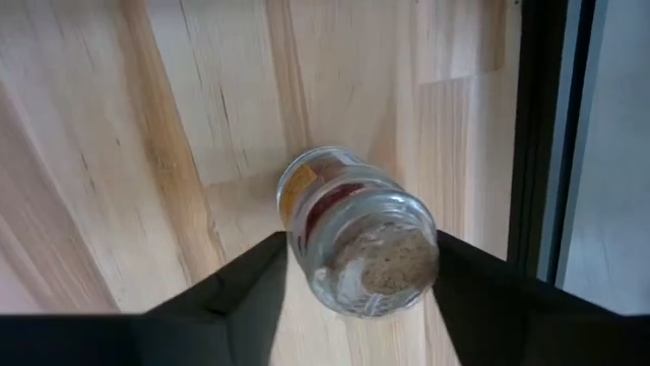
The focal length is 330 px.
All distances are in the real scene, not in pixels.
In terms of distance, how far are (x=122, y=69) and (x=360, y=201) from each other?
84 mm

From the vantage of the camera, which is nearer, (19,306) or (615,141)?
(19,306)

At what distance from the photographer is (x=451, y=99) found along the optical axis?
0.137 metres

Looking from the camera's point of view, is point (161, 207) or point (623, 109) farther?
point (623, 109)

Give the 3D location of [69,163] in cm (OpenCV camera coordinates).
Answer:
(-8.4, -0.7, 10.6)

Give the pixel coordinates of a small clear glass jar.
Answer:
[354, 239]

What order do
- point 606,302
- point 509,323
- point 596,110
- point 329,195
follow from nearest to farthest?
point 509,323
point 329,195
point 596,110
point 606,302

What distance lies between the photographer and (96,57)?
0.323 feet

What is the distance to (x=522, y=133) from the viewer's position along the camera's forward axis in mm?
148

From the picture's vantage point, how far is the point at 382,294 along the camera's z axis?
0.277 feet

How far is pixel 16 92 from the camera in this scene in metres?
0.096

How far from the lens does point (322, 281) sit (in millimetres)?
83

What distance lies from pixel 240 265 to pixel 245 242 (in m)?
0.056

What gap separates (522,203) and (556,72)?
63mm

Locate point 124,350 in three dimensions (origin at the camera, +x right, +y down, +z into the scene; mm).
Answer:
(-23, 18, 36)

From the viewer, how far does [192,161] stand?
116mm

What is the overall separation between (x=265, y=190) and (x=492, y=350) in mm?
89

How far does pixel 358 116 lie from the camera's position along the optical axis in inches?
5.05
